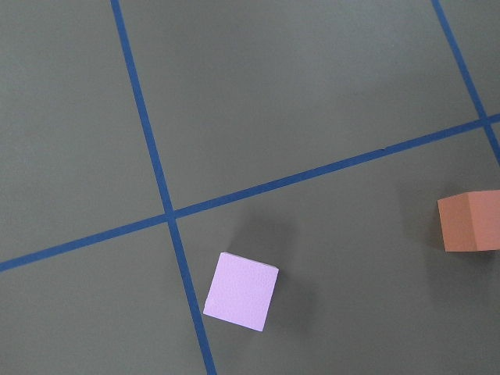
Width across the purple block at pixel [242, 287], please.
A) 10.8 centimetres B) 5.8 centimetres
B
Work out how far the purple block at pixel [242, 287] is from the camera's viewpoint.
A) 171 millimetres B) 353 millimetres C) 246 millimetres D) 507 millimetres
B
